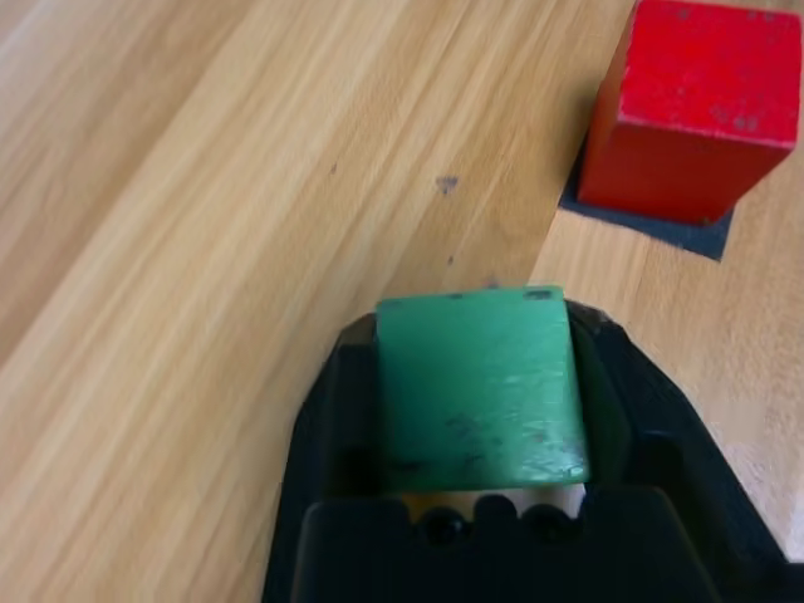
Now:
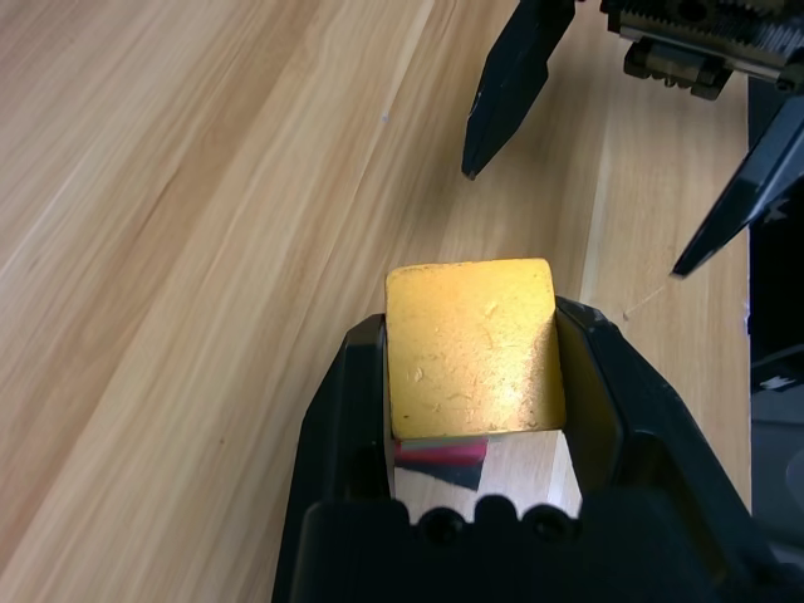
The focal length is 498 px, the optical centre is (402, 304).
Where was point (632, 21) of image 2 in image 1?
out of view
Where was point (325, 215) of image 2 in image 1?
out of view
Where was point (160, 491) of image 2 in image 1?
[267, 231]
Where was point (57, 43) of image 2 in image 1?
out of view
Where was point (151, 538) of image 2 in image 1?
[253, 286]
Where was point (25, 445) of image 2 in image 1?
[105, 162]
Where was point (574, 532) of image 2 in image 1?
on the gripper
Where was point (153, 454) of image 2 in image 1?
[262, 187]
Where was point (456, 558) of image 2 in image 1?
on the gripper
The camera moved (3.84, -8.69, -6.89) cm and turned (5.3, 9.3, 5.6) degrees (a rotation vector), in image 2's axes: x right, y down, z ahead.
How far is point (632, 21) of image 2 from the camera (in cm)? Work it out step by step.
In image 1: out of view, so can't triangulate
Depth by eye ≈ 18.0 cm
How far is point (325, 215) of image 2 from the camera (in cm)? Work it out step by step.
In image 1: out of view, so can't triangulate
Depth by eye ≈ 28.3 cm
